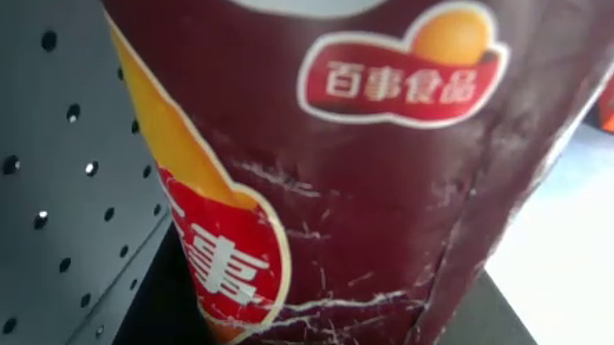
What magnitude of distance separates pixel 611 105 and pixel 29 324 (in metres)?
0.439

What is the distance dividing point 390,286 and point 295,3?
35mm

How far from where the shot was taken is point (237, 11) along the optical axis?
3.6 cm

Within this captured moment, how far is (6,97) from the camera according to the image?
0.373ft

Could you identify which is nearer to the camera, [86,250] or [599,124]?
[86,250]

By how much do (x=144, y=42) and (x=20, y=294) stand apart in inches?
5.39

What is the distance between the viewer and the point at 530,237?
307 millimetres

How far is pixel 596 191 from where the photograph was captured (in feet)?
1.152

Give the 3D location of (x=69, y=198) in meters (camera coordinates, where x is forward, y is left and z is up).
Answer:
(0.149, 0.081, -0.009)

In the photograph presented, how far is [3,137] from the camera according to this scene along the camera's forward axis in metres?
0.117

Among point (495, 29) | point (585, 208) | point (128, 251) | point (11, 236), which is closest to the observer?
point (495, 29)

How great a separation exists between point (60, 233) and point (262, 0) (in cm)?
14.3

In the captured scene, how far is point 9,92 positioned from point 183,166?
0.096 metres

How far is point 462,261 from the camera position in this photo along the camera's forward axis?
5.6cm

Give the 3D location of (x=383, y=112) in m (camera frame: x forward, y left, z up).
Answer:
(0.042, -0.007, 0.005)

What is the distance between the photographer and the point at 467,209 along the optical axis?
1.96 inches

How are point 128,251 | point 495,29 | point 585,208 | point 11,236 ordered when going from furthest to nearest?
point 585,208 > point 128,251 > point 11,236 > point 495,29

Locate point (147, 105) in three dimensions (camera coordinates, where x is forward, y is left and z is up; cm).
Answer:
(4.5, 1.6, 0.7)

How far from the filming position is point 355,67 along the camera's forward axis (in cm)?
3.9

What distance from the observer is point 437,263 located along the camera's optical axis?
54 mm

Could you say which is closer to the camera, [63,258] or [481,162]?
[481,162]
